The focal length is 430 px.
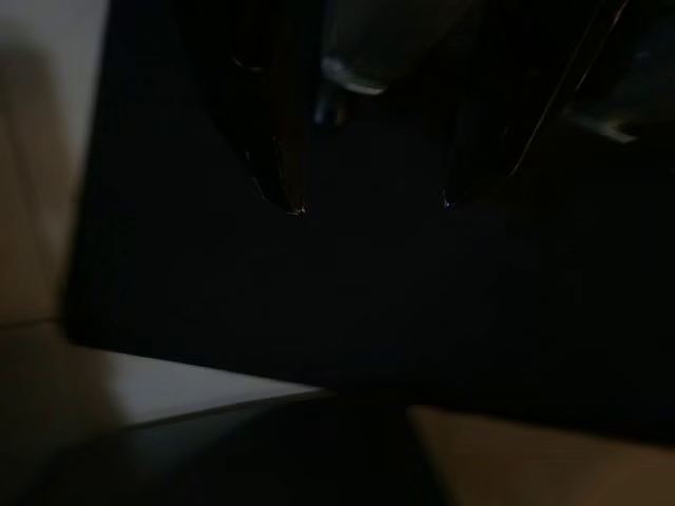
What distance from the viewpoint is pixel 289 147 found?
0.268 feet

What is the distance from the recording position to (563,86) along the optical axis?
0.218 ft

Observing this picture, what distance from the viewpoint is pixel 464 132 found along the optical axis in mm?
84
